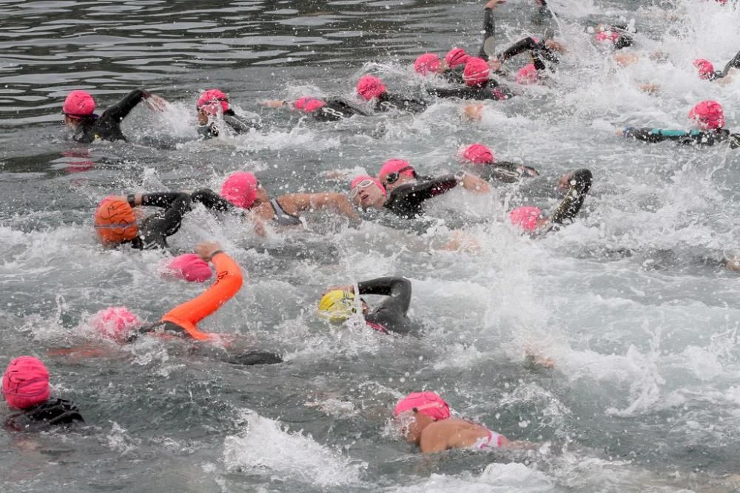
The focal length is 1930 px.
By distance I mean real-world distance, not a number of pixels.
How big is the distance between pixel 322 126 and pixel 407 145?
1821 mm

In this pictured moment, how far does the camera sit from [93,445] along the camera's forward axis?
39.7 ft

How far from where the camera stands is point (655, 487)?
10.9 meters

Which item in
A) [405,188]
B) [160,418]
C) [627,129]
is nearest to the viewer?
[160,418]

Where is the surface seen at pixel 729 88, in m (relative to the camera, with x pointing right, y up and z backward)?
(5.18, 2.28, -27.91)

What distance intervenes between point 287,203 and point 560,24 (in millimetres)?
18017

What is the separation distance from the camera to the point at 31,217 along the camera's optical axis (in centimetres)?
2048

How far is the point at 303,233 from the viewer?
19.4 metres

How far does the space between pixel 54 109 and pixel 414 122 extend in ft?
17.7

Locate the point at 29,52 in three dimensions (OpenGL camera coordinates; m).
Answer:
(-5.82, 3.33, -33.09)

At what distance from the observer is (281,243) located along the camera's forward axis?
62.6 ft

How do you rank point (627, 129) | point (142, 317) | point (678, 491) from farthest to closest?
point (627, 129) → point (142, 317) → point (678, 491)

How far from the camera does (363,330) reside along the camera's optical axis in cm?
1477

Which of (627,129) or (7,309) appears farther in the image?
(627,129)

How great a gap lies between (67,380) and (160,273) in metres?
3.31

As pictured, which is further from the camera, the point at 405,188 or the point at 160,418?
the point at 405,188

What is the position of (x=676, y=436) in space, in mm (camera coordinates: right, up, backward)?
(1944, -1206, -12266)

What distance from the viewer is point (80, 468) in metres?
11.5

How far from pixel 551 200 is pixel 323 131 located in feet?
18.3

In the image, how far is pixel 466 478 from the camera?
11078 mm

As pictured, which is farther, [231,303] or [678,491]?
[231,303]

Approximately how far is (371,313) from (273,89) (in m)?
15.3

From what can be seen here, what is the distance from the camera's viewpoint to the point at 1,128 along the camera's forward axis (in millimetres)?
26484
